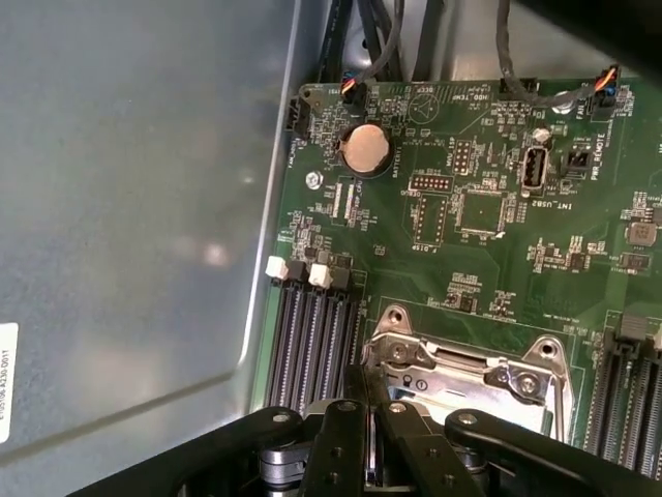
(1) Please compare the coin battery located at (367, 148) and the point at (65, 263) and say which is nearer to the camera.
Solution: The point at (65, 263)
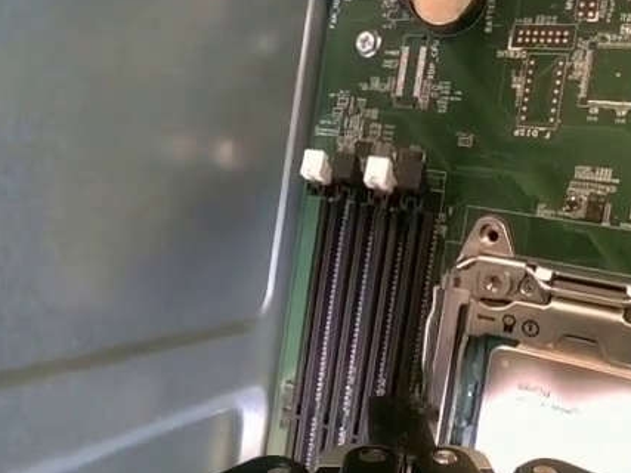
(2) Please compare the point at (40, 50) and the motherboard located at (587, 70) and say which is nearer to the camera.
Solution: The point at (40, 50)
